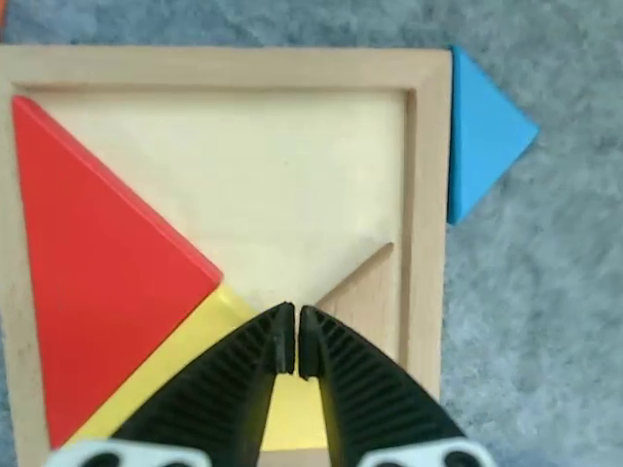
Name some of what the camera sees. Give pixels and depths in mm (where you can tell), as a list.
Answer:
- red triangle [96,264]: 121 mm
- yellow triangle [210,336]
- blue triangle [482,131]: 125 mm

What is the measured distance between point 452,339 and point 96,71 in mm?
130

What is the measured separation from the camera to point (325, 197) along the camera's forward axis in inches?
5.19

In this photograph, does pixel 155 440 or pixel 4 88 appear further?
pixel 4 88

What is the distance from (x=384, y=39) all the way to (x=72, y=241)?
0.105m

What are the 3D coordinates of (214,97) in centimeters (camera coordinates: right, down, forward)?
(-3.1, -3.9, 12.6)

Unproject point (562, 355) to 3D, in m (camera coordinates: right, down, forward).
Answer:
(0.078, 0.040, 0.145)

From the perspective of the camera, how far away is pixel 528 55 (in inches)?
5.23

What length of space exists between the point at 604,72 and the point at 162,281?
0.147 meters

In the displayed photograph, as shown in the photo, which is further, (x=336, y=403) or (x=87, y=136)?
(x=87, y=136)

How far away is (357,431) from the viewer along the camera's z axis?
81mm

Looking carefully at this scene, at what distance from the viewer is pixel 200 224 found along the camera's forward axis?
130 millimetres

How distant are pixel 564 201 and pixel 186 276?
4.63 inches

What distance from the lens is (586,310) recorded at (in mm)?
144

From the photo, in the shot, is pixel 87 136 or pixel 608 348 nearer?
pixel 87 136

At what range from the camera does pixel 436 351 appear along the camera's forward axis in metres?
0.139

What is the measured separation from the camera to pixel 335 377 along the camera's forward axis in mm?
95

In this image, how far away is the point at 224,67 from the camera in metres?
0.121
